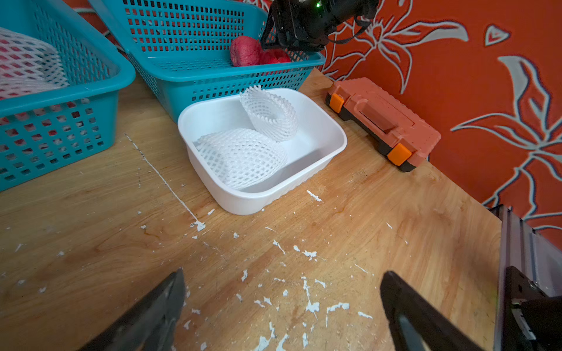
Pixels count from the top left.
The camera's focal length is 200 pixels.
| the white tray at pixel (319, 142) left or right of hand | right |
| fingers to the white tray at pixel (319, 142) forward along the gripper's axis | 307 mm |
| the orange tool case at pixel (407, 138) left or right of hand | right |
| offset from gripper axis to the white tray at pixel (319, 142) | right by 69 mm, then down by 41 mm |
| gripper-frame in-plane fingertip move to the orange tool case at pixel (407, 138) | right by 267 mm, then down by 48 mm |
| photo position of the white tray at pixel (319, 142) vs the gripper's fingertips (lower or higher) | higher |
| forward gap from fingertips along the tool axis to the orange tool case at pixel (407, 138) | 349 mm |
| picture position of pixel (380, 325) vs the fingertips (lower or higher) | lower |
